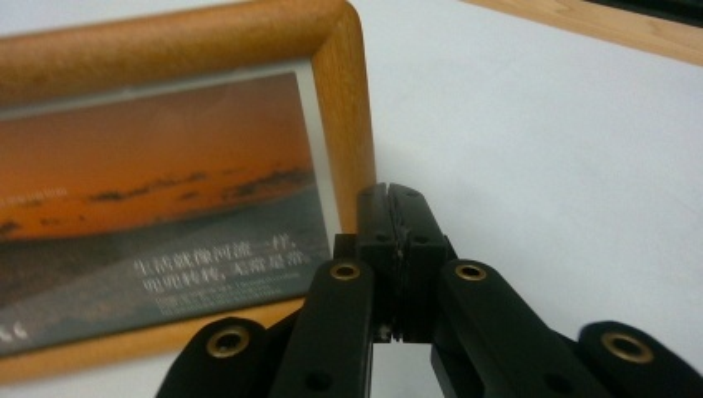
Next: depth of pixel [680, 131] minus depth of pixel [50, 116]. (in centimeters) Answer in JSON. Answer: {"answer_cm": 9}
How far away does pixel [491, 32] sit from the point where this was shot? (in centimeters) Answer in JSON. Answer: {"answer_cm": 27}
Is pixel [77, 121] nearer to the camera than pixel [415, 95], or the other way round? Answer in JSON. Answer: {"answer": "pixel [77, 121]"}
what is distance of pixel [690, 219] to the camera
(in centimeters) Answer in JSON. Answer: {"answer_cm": 17}
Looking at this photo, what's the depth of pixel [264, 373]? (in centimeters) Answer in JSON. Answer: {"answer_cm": 6}
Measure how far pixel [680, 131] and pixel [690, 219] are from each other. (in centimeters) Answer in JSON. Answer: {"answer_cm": 6}
